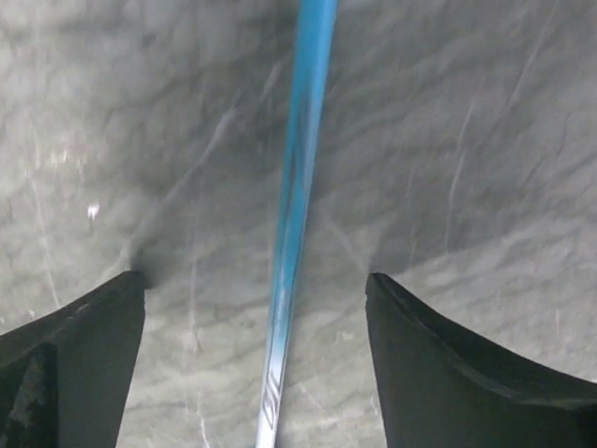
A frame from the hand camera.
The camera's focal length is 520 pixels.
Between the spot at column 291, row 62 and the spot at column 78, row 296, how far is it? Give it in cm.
9.5

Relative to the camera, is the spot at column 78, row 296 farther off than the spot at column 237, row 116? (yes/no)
Yes.

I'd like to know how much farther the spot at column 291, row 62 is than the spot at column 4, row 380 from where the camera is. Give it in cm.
4.1

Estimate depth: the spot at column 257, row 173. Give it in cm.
13.0

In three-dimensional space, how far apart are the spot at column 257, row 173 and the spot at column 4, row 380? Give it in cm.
7.5

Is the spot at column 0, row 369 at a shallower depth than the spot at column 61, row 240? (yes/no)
Yes.

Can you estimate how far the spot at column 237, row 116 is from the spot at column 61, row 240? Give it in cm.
6.2

